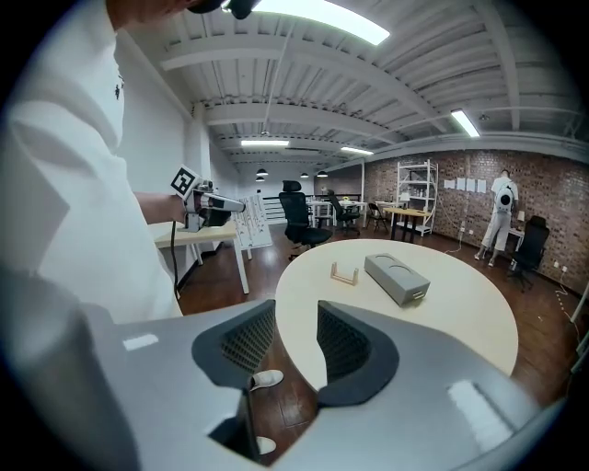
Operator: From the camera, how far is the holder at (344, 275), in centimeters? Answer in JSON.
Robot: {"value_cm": 51.6}
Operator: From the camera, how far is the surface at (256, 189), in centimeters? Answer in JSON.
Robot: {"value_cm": 543.5}
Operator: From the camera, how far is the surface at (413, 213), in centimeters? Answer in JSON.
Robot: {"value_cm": 206.0}
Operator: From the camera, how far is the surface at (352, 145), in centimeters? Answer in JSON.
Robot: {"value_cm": 439.6}
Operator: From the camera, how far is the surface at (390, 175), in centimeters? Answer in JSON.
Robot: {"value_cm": 411.5}
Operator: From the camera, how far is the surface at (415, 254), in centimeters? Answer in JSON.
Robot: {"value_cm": 64.7}
